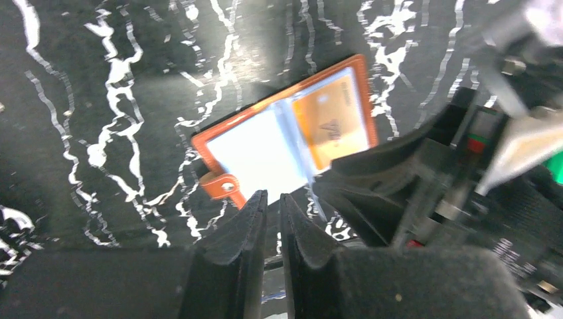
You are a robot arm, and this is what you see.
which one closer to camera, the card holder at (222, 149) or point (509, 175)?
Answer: point (509, 175)
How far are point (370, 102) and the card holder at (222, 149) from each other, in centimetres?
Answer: about 14.2 cm
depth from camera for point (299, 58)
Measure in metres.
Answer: about 0.227 m
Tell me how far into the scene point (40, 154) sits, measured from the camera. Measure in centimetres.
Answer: about 21.0 cm
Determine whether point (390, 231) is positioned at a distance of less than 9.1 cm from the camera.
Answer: nope
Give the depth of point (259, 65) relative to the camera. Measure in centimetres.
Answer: about 22.1 cm
